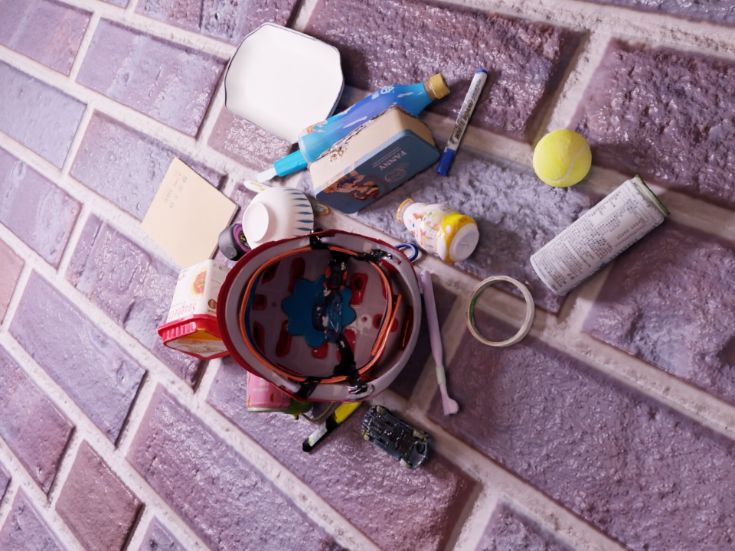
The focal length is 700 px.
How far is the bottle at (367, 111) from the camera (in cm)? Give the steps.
Edges: (299, 148), (446, 82)
True span ≈ 22.2 cm
Apparent span = sqrt((446 - 299)^2 + (148 - 82)^2) = 161 px
Distance = focal length * true span / apparent span = 700 * 22.2 / 161 = 96.5 cm
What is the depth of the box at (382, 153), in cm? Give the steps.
Edges: (315, 198), (427, 126)
True span ≈ 18.0 cm
Apparent span = sqrt((427 - 315)^2 + (198 - 126)^2) = 133 px
Distance = focal length * true span / apparent span = 700 * 18.0 / 133 = 94.7 cm
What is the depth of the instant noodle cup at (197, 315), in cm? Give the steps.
Edges: (205, 260), (205, 359)
True span ≈ 15.2 cm
Apparent span = 359 - 260 = 99 px
Distance = focal length * true span / apparent span = 700 * 15.2 / 99 = 107.5 cm
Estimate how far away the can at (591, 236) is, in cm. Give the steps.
Edges: (539, 278), (653, 192)
True span ≈ 15.6 cm
Apparent span = sqrt((653 - 539)^2 + (278 - 192)^2) = 143 px
Distance = focal length * true span / apparent span = 700 * 15.6 / 143 = 76.4 cm
